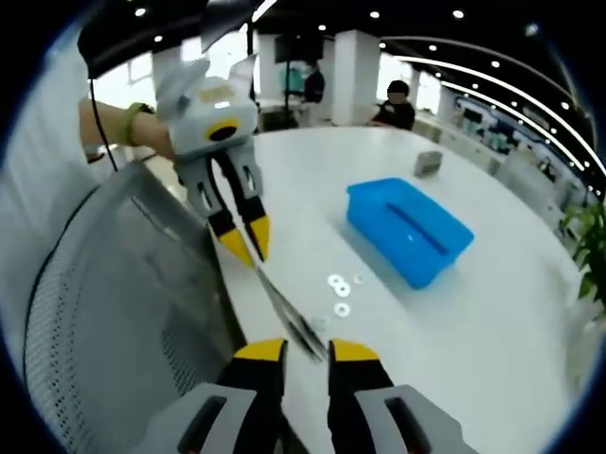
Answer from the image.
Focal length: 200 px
Compare the depth of the spot at pixel x=374, y=242 and the spot at pixel x=465, y=339. Which is farther?
Answer: The spot at pixel x=374, y=242 is the more distant one.
Compare the depth of the spot at pixel x=445, y=361 and the spot at pixel x=176, y=253. Which is farther?
Answer: The spot at pixel x=176, y=253 is the more distant one.
Compare the depth of the spot at pixel x=389, y=111 and the spot at pixel x=147, y=229. Which is farther?
Answer: The spot at pixel x=389, y=111 is the more distant one.
What's the range from the camera to the spot at pixel x=302, y=141?
Answer: Looks like 61.5 centimeters.
